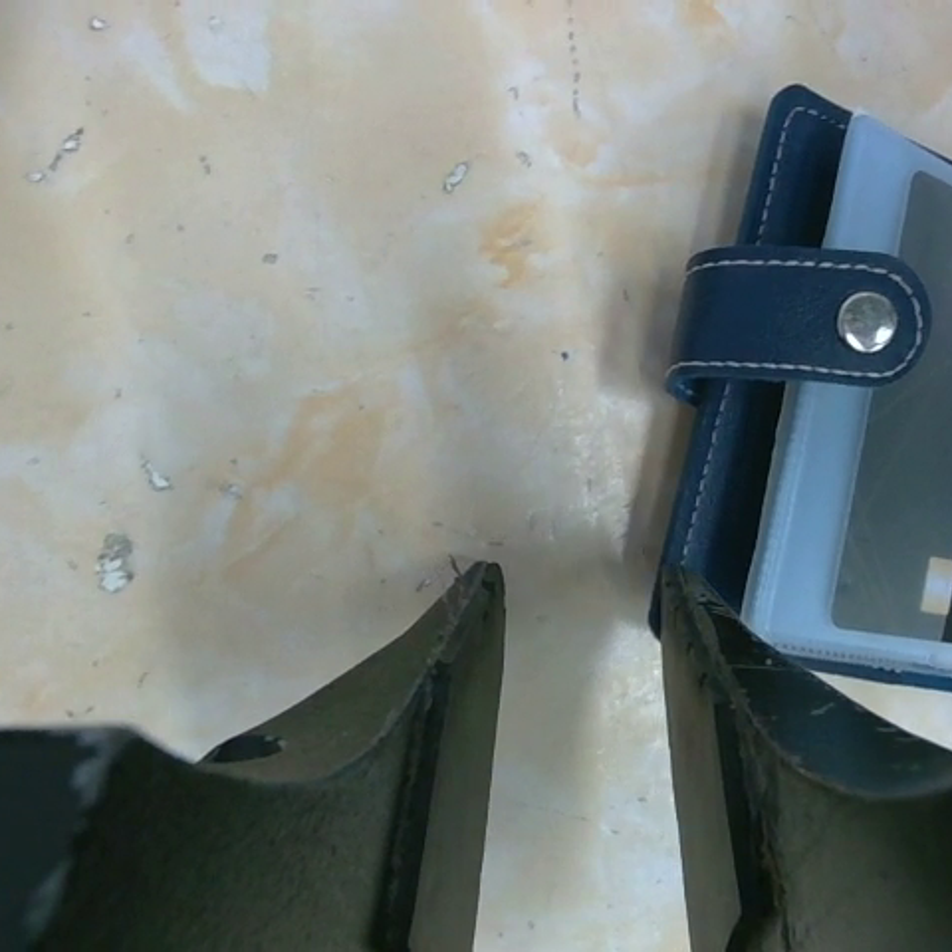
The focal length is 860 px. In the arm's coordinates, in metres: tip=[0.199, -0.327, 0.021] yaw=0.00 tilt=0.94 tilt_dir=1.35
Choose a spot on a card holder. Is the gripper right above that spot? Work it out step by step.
Card holder: at (766, 326)
Spot straight below the gripper: (563, 582)
Error right in the image ≈ 0.027 m
Error up in the image ≈ 0.044 m
Image right, in the arm's axes = (cos(yaw), sin(yaw)) = (cos(0.00), sin(0.00)) = (1.000, 0.000)
Image up, in the arm's axes = (-sin(yaw), cos(yaw)) = (0.000, 1.000)
Move = error right · image right + error up · image up = 0.027 · (1.000, 0.000) + 0.044 · (0.000, 1.000) = (0.027, 0.044) m
Target = tip + move = (0.199, -0.327) + (0.027, 0.044) = (0.226, -0.283) m
Length of the move = √(0.027² + 0.044²) = 0.052 m
Lined up (within 0.02 m)? 0.052 ≥ 0.02, so no
